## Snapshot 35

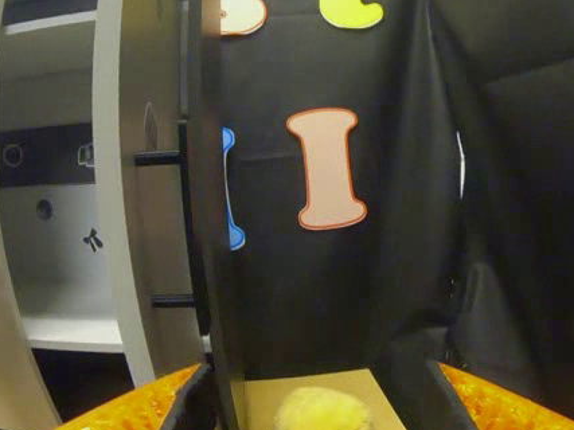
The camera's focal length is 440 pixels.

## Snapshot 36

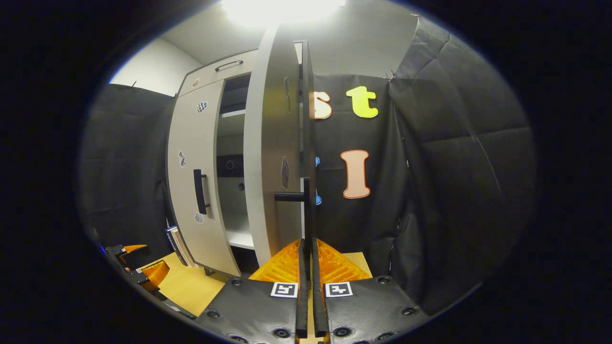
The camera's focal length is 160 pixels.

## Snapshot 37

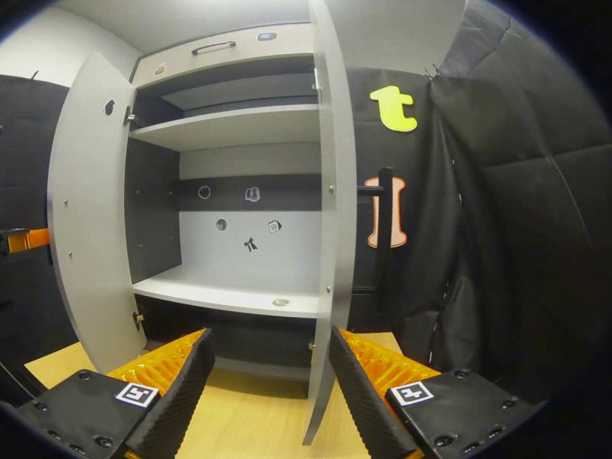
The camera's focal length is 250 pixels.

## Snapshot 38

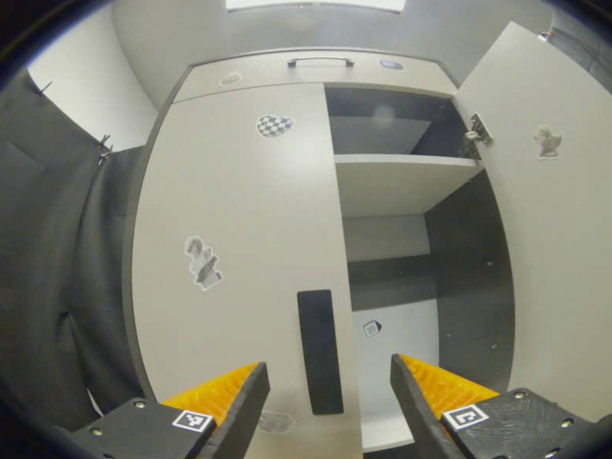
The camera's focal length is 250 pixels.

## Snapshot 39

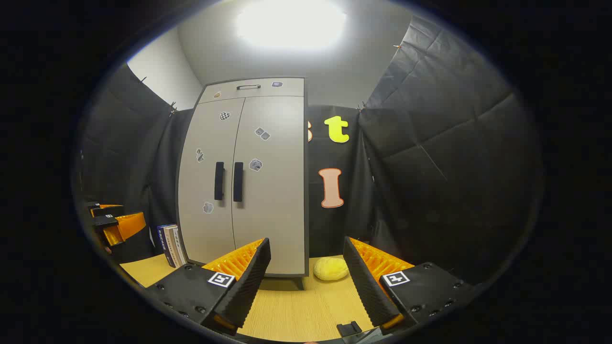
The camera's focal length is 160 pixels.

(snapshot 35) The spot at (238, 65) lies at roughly 101 centimetres from the camera.
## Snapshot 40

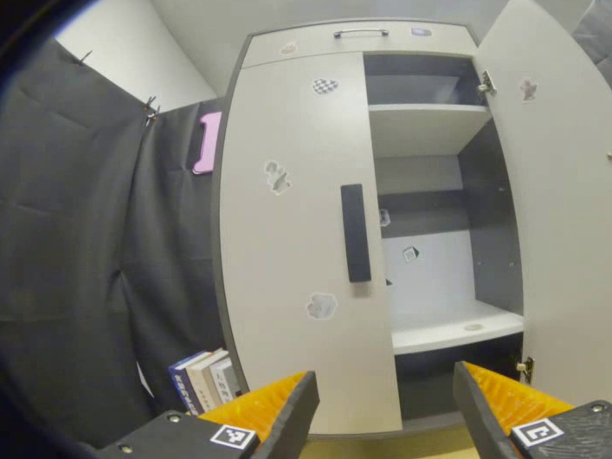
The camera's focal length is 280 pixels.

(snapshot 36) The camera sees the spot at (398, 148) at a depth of 79 centimetres.
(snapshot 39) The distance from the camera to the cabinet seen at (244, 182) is 49 centimetres.
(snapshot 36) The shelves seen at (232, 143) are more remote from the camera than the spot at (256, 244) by 56 centimetres.
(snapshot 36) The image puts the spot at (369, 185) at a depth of 89 centimetres.
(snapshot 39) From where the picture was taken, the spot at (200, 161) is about 48 centimetres away.
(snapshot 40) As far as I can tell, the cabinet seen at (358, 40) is 47 centimetres from the camera.
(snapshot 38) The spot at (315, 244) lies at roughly 25 centimetres from the camera.
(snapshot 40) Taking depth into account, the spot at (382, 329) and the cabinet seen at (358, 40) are 64 centimetres apart.
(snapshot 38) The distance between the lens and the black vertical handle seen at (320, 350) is 20 centimetres.
